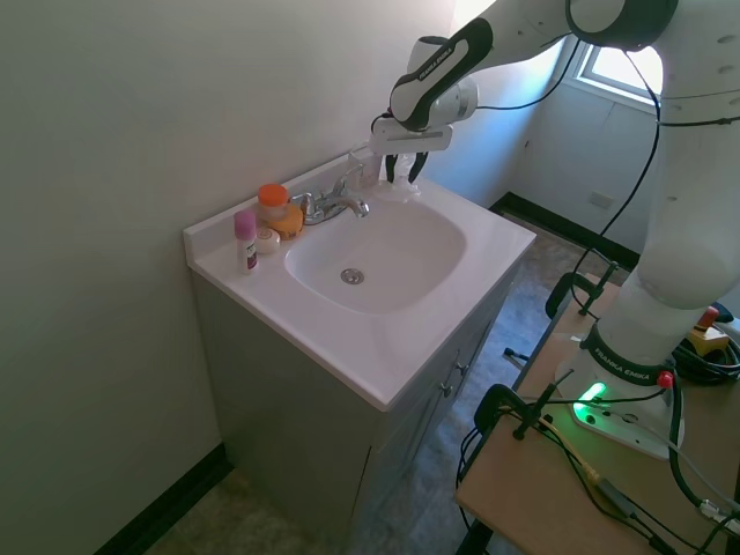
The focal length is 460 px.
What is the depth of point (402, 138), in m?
1.03
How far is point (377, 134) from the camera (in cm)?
100.2
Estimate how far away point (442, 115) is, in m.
0.86
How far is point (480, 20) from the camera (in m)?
0.70
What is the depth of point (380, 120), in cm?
99.5
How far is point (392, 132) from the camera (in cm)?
101.0
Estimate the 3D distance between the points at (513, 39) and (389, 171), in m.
0.46
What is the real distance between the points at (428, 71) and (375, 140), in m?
0.25
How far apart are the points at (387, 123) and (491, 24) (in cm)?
34.6
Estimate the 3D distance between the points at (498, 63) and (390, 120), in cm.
32.0
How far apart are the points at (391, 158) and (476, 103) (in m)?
0.25
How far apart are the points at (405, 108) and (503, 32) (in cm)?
21.3
